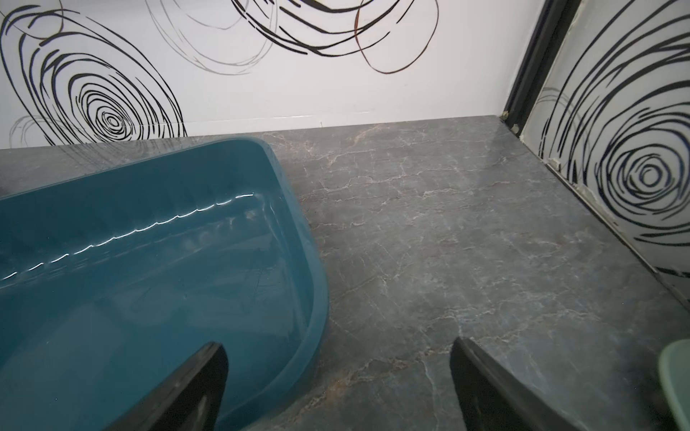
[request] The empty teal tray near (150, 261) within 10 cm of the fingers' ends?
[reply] No.
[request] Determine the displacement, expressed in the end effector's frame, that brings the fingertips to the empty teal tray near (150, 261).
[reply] 18.7 cm left, 5.7 cm down, 12.9 cm forward.
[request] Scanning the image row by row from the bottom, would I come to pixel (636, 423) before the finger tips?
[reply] Yes.
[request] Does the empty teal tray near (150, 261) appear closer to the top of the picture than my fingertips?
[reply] Yes.
